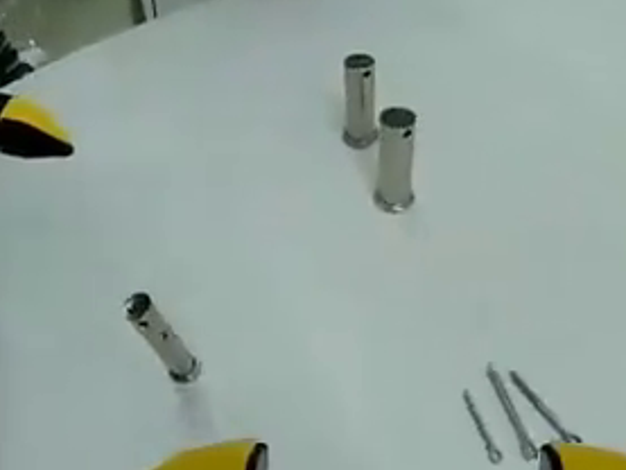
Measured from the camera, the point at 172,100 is 39.4 cm away.
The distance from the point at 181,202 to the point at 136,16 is 239.8 cm.
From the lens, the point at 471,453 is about 19.5 cm away.
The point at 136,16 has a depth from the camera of 224.5 cm.
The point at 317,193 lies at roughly 30.6 cm from the camera.
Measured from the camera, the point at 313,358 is 23.6 cm away.
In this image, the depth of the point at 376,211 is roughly 29.2 cm.
